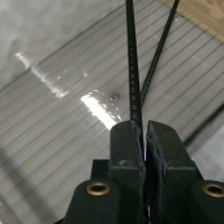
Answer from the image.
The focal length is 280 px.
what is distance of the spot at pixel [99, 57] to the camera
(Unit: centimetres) 25.3 centimetres.
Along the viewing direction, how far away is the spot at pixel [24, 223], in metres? 0.189 metres.
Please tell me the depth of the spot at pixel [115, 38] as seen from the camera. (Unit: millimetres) 263 millimetres.
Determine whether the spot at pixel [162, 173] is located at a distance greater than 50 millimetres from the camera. Yes.
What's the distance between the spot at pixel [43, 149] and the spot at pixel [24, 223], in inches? 2.1 inches.
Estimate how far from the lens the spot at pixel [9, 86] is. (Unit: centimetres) 24.2 centimetres.
